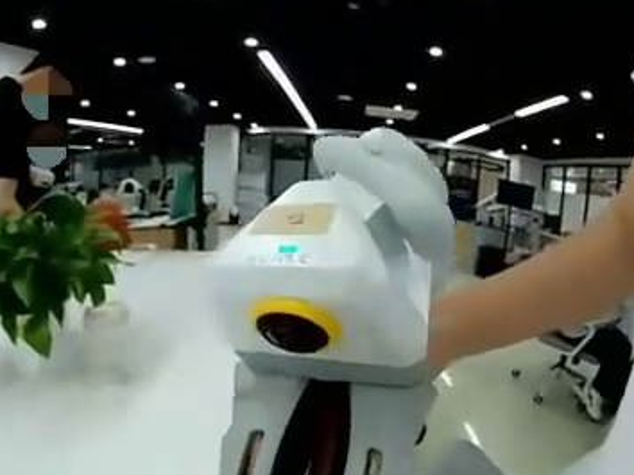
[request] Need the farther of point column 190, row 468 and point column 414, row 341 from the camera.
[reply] point column 190, row 468
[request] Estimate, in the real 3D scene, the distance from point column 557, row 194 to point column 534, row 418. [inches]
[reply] 199.0
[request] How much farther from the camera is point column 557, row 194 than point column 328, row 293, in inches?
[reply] 210.1
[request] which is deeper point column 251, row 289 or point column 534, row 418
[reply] point column 534, row 418
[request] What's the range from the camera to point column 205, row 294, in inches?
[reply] 41.5
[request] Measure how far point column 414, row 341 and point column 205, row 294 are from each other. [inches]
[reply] 40.2
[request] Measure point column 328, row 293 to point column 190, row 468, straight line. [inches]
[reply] 16.4
